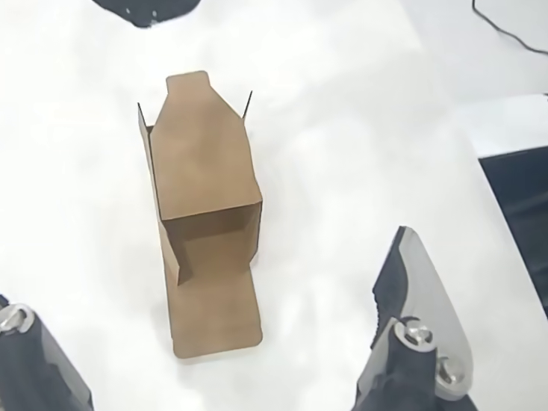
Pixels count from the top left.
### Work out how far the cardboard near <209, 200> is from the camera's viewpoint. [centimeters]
That's 27.5 cm.

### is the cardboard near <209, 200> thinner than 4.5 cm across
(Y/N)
N

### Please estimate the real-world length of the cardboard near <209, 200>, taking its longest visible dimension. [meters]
About 0.245 m.

